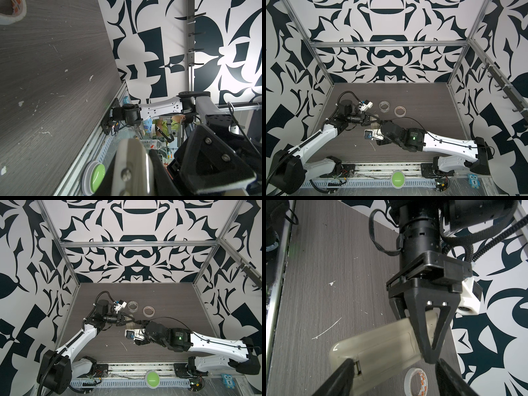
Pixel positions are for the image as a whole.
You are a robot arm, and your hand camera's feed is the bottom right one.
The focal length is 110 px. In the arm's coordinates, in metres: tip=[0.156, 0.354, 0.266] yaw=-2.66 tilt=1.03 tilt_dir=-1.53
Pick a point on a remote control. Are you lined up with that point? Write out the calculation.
Remote control: pixel (380, 347)
Spot straight below the gripper: (383, 363)
Error right in the image ≈ -0.004 m
Error up in the image ≈ 0.013 m
Image right, in the arm's axes = (cos(yaw), sin(yaw)) = (cos(-2.66), sin(-2.66)) = (-0.886, -0.463)
Image up, in the arm's axes = (-sin(yaw), cos(yaw)) = (0.463, -0.886)
Move = error right * image right + error up * image up = -0.004 * (-0.886, -0.463) + 0.013 * (0.463, -0.886) = (0.010, -0.010) m
New position = tip + move = (0.156, 0.354) + (0.010, -0.010) = (0.166, 0.344) m
Length of the move = sqrt(0.010^2 + (-0.010)^2) = 0.014 m
Lined up (within 0.02 m)? 0.014 < 0.02, so yes
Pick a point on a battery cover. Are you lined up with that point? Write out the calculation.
Battery cover: pixel (389, 355)
Spot straight below the gripper: (383, 363)
Error right in the image ≈ 0.006 m
Error up in the image ≈ 0.007 m
Image right, in the arm's axes = (cos(yaw), sin(yaw)) = (cos(-2.66), sin(-2.66)) = (-0.886, -0.463)
Image up, in the arm's axes = (-sin(yaw), cos(yaw)) = (0.463, -0.886)
Move = error right * image right + error up * image up = 0.006 * (-0.886, -0.463) + 0.007 * (0.463, -0.886) = (-0.002, -0.009) m
New position = tip + move = (0.156, 0.354) + (-0.002, -0.009) = (0.154, 0.345) m
Length of the move = sqrt((-0.002)^2 + (-0.009)^2) = 0.009 m
Lined up (within 0.02 m)? 0.009 < 0.02, so yes
